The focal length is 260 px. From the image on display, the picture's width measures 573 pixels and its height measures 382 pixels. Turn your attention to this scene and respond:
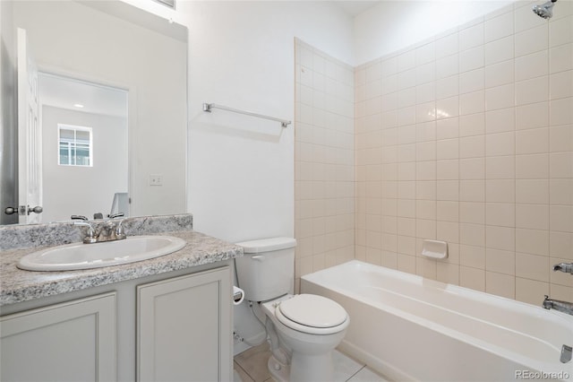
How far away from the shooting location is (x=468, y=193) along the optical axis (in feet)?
6.06

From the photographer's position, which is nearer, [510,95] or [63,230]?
[63,230]

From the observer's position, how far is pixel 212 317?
1.02m

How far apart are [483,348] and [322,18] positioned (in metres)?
2.50

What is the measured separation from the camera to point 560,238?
1515 mm

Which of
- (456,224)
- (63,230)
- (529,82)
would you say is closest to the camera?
(63,230)

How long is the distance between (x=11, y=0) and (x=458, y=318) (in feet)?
9.46

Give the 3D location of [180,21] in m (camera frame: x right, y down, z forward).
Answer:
(-0.59, -0.94, 1.47)

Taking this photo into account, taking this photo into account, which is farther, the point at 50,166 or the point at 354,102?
the point at 354,102

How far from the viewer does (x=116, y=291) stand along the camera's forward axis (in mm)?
826

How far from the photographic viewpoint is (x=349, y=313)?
5.85ft

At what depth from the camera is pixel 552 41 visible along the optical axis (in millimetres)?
1530

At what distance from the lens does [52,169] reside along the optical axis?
115 cm

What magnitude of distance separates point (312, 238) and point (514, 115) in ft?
5.20

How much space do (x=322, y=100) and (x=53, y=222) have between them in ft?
6.40

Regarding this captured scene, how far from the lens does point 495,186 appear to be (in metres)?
1.73

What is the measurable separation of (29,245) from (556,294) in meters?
2.67

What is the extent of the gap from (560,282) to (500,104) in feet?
3.67

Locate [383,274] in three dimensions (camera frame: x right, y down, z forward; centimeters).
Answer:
(83, 72, 225)

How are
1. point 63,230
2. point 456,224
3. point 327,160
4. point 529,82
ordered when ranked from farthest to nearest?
point 327,160 > point 456,224 > point 529,82 > point 63,230

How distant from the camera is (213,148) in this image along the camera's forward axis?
161 centimetres

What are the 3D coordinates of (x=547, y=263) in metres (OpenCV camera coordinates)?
(1.54, 0.42, 1.55)

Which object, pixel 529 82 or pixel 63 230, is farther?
pixel 529 82
